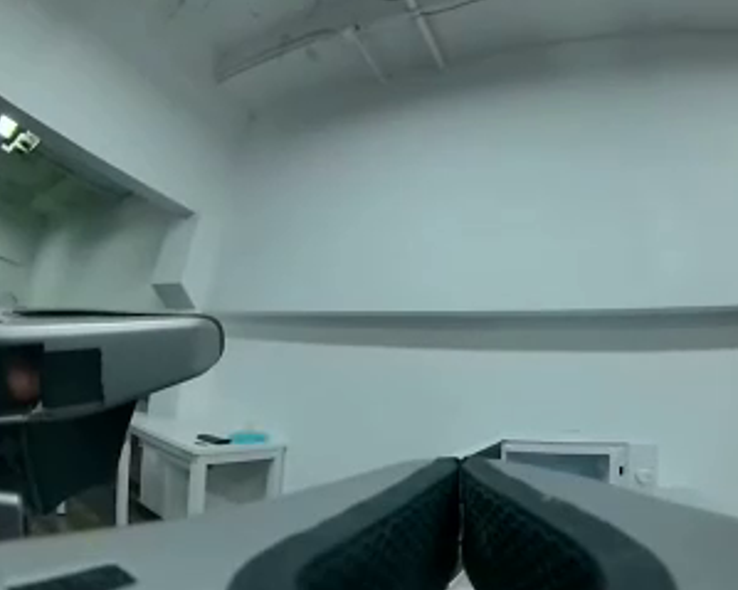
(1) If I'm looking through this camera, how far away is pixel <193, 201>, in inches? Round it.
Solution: 95
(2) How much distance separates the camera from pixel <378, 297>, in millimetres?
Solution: 1695
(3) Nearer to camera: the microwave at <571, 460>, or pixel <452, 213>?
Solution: microwave at <571, 460>
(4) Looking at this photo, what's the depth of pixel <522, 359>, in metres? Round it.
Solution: 1.41
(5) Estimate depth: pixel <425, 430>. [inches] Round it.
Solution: 61
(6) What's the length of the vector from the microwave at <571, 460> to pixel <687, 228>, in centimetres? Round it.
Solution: 101
